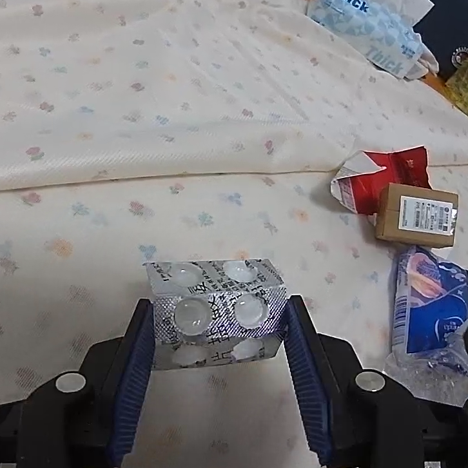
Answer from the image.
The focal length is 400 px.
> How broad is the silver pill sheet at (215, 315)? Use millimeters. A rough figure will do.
40mm wide.
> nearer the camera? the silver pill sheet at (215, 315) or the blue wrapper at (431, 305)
The silver pill sheet is the nearer one.
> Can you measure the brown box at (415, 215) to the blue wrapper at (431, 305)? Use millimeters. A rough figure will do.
About 52mm.
